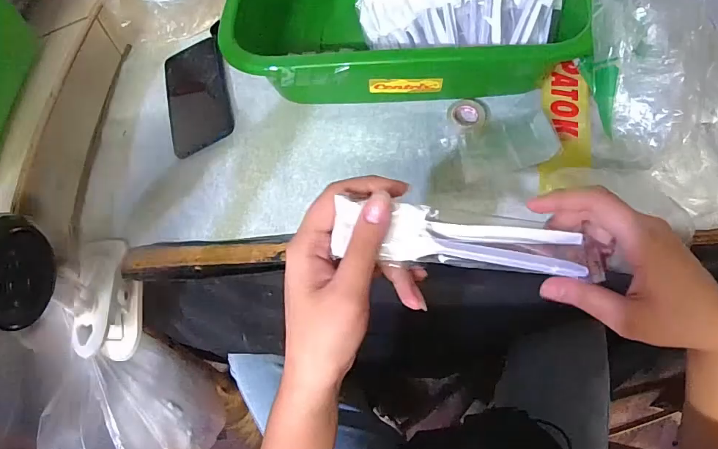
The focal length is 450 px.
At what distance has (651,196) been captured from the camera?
1.210 feet

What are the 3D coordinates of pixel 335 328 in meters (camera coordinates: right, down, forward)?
(-0.015, 0.060, 0.258)

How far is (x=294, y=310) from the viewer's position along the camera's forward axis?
0.27 metres

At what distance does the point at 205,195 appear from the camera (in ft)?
1.61

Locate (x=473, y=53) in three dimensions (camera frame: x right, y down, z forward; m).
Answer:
(0.105, -0.171, 0.413)

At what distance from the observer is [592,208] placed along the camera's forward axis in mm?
234

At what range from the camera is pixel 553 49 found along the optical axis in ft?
1.25

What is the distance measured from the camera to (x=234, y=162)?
50.1cm

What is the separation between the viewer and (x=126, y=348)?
488mm

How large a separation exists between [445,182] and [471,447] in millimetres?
292

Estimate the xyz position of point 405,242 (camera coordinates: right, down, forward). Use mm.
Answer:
(28, 11, 271)

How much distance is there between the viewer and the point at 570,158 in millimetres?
440

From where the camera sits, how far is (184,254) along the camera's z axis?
0.47 m
